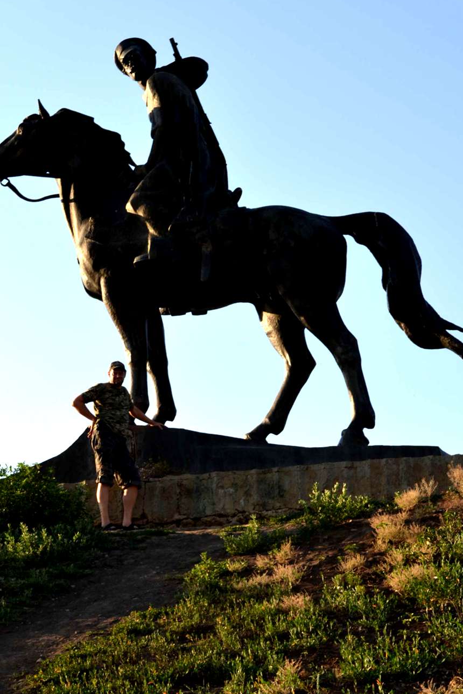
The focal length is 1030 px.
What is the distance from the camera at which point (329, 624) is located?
668 cm

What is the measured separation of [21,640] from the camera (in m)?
7.67

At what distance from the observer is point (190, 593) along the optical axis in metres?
8.09

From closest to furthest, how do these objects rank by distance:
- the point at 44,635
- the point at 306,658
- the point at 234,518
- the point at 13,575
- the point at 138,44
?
the point at 306,658, the point at 44,635, the point at 13,575, the point at 234,518, the point at 138,44

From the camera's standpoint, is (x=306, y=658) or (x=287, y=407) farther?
(x=287, y=407)

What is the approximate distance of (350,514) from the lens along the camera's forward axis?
32.7ft

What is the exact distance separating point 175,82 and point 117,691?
937 cm

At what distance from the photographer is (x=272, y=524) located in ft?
34.5

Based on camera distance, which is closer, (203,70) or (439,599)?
(439,599)

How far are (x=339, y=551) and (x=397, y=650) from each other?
2.76m

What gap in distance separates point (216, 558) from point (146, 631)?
7.20 ft

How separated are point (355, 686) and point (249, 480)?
6743 millimetres

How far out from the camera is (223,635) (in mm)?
6742

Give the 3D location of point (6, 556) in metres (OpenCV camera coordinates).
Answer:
(-2.20, 2.05, 10.03)

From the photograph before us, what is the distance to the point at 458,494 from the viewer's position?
10280 mm

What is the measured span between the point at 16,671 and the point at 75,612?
4.51 ft

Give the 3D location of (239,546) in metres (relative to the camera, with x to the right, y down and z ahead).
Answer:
(0.07, 1.83, 9.34)

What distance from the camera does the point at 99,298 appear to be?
45.5 feet

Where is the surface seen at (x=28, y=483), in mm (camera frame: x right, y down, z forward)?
(-2278, 1538, 11540)

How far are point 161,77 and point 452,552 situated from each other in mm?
8116

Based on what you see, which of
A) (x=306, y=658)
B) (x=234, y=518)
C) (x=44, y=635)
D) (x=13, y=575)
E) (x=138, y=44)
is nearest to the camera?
(x=306, y=658)

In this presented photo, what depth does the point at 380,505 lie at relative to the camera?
34.3 feet

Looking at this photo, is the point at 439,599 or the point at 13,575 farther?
the point at 13,575
